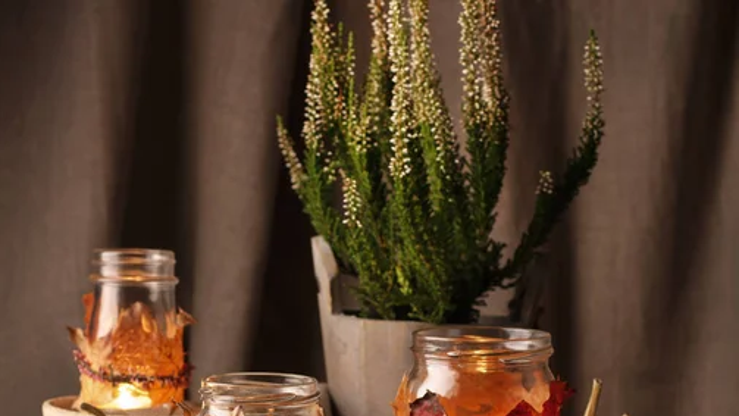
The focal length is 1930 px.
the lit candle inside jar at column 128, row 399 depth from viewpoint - 1.44 m.
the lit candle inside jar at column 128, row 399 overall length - 0.04 m.
